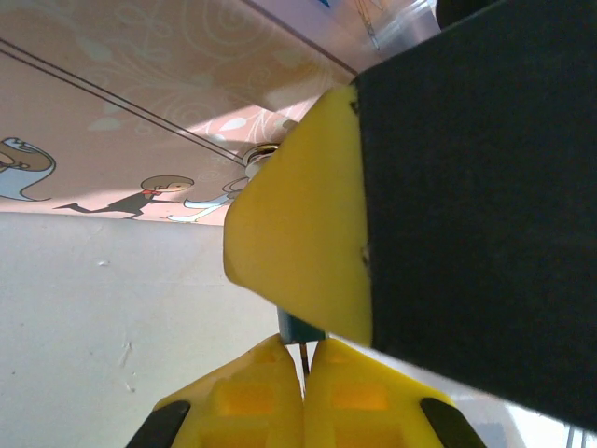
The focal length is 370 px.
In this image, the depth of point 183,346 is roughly 4.6 inches.
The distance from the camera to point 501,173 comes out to 1.7 inches.
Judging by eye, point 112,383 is 3.9 inches from the camera.
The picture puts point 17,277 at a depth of 3.6 inches.
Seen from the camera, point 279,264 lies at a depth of 2.5 inches.
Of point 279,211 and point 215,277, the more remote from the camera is point 215,277.
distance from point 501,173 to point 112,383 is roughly 4.2 inches
